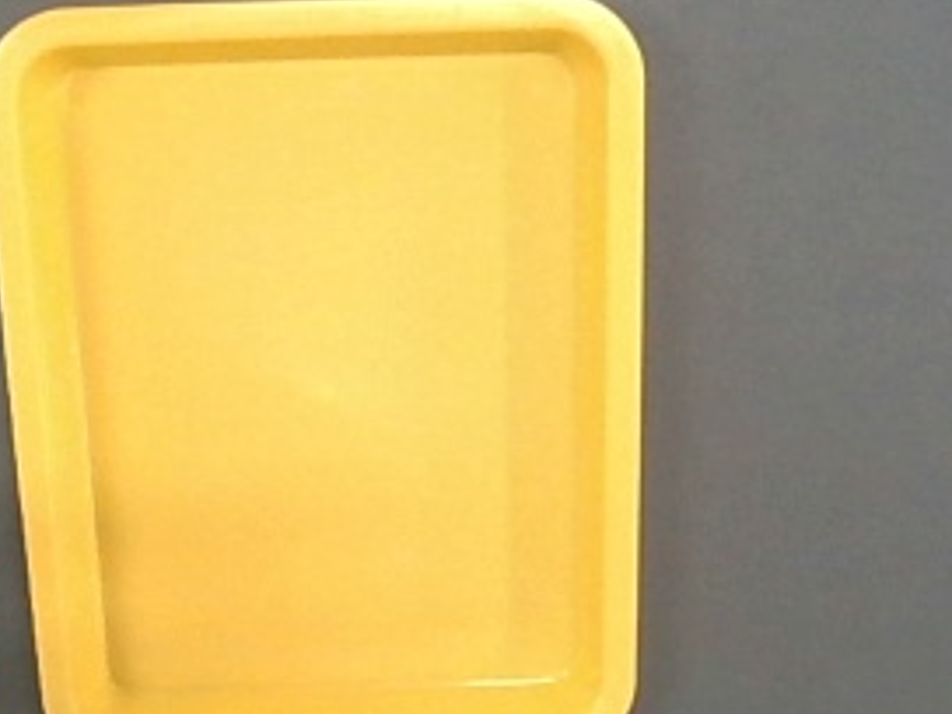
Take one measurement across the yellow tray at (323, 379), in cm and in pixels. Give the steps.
Real size ~ 26.7 cm
Edge pixels: (9, 392), (642, 374)
Size in pixels = sqrt((642 - 9)**2 + (392 - 374)**2) = 633 px
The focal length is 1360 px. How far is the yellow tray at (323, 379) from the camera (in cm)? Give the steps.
Depth = focal length * real size / size in pixels = 1360 * 26.7 / 633 = 57.4 cm
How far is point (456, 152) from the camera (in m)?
0.570
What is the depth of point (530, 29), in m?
0.539
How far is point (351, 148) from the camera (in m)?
0.570
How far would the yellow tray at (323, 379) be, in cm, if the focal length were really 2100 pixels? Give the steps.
Depth = focal length * real size / size in pixels = 2100 * 26.7 / 633 = 88.6 cm
